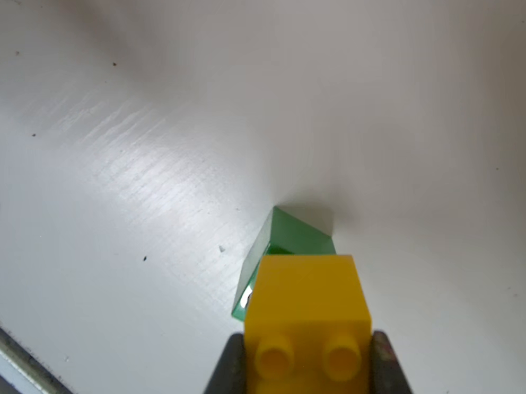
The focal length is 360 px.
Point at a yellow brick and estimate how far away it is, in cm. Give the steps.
Location: (308, 315)
Edge pixels: (246, 351), (368, 351)
Size in pixels = 368 − 246 = 122 px
Physical size ≈ 3.0 cm
Distance = focal length × physical size ÷ size in pixels = 360 × 3.0 ÷ 122 = 8.9 cm
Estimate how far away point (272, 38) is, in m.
0.151
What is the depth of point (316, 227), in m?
0.167
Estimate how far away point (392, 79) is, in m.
0.159
